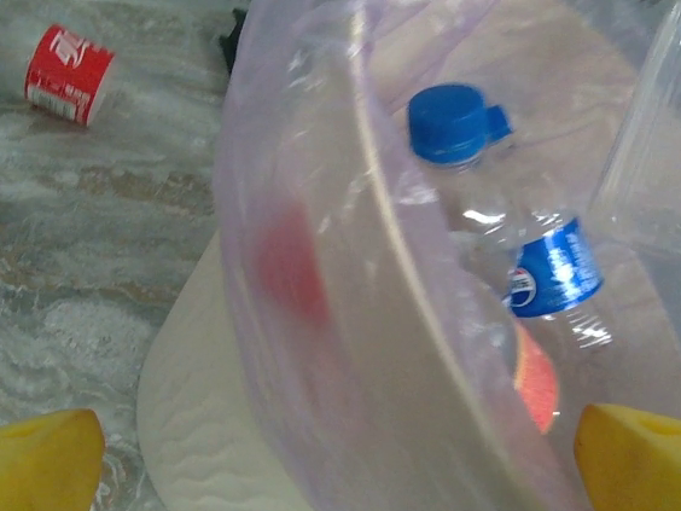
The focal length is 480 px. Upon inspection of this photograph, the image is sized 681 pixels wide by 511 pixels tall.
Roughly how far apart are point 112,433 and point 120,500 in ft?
0.14

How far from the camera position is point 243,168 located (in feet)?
0.37

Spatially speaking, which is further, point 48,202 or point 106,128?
point 106,128

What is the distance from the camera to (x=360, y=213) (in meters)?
0.09

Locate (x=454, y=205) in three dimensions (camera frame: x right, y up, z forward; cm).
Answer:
(4.5, 1.9, 18.7)

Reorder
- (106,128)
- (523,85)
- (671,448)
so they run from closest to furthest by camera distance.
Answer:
1. (671,448)
2. (523,85)
3. (106,128)

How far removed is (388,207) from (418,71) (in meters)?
0.14

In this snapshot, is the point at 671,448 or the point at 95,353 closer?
the point at 671,448

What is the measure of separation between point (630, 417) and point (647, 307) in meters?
0.22

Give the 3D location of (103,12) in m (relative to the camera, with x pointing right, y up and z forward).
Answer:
(-0.231, 0.236, 0.451)

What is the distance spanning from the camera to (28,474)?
0.235 feet

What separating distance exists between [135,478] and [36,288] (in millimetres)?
146

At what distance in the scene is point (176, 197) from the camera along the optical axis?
41.0 cm

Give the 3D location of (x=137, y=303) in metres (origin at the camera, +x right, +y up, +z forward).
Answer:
(-0.154, -0.036, 0.353)

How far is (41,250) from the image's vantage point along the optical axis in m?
0.33

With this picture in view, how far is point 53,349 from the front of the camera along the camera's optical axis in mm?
310

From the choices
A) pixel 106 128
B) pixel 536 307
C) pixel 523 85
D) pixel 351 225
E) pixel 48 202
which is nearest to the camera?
pixel 351 225

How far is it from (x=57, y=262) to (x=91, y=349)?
0.225ft

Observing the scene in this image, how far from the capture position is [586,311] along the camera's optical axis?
0.28 m

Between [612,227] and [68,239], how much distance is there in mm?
364

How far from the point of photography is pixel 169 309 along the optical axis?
0.36 metres

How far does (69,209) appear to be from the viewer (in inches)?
13.92

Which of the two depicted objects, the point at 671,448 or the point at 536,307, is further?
the point at 536,307
